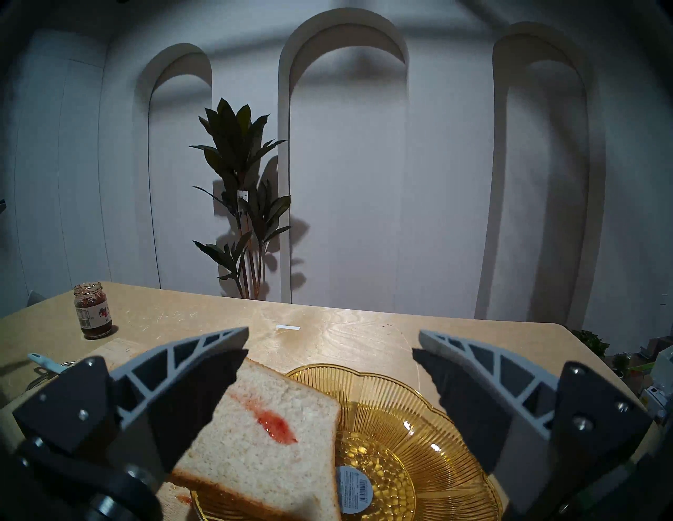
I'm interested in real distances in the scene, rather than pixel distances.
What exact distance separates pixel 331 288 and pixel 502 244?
4.014 ft

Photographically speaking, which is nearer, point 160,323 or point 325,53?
point 160,323

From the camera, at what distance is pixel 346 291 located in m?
1.897

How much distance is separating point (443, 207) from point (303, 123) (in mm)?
1099

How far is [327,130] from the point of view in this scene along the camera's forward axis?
169.7cm

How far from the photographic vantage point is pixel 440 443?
8.09 inches

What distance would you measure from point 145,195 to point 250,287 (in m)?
1.308

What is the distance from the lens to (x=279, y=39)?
1.439 meters

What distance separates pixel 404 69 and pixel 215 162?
1.336 metres

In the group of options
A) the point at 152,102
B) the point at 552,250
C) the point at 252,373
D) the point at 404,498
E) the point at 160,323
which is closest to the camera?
the point at 404,498

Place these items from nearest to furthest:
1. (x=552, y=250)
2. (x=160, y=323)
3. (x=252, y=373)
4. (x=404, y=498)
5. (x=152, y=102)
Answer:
(x=404, y=498)
(x=252, y=373)
(x=160, y=323)
(x=552, y=250)
(x=152, y=102)

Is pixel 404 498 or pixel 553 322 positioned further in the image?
pixel 553 322

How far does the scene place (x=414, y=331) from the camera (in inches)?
17.34

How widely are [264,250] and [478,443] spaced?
175.9 centimetres

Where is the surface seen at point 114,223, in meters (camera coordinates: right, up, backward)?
(-1.903, 0.327, -1.979)

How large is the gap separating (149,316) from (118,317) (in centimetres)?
6.8

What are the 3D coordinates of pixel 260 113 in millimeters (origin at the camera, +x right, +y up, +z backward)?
(-463, 946, -1558)

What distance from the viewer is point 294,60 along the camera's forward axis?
64.32 inches

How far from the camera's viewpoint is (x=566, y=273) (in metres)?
1.556

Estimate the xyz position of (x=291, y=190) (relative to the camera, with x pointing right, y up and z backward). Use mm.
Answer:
(-304, 509, -1836)

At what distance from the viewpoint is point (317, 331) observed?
442 millimetres

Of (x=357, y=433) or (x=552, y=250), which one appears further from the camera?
(x=552, y=250)

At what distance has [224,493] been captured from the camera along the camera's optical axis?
0.128 m
